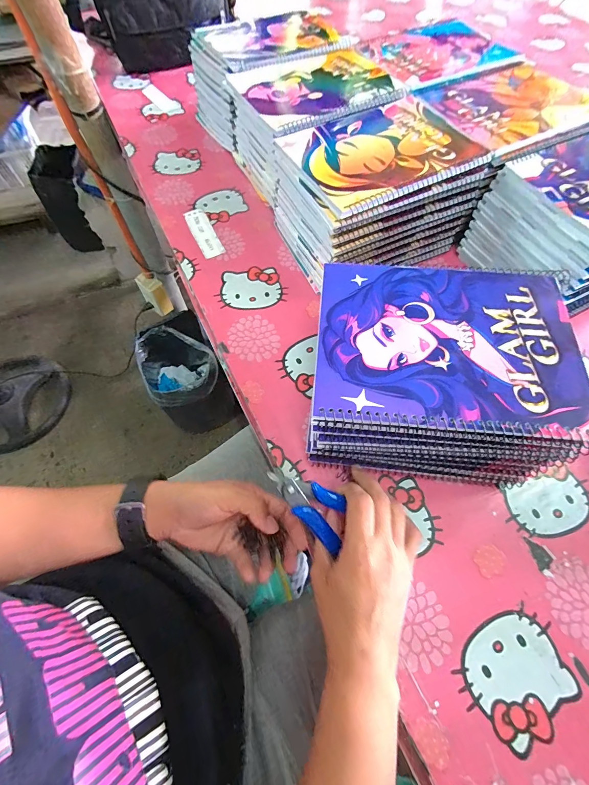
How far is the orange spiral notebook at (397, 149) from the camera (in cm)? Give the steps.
Edges: (283, 189), (459, 132)
Real size ~ 21.1 cm
Size in pixels = sqrt((459 - 283)**2 + (189 - 132)**2) = 185 px
Focal length ~ 320 px
Distance = focal length * real size / size in pixels = 320 * 21.1 / 185 = 36.5 cm
